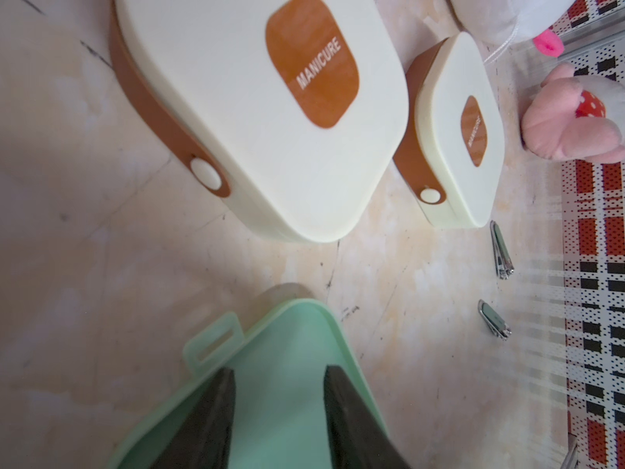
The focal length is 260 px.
**Question:** Alignment to the closed cream case near [264, 122], two components please: lateral and vertical. Answer in centimetres. Positive means right and down.
**Answer:** -0.4, -8.0

**Question:** What is the distance that the fingertips are from the lid near [284, 344] in centimetres?
**Answer:** 1.6

**Question:** Compute the depth of the closed cream case near [264, 122] in camera coordinates. Answer in centimetres.
**Answer:** 8.1

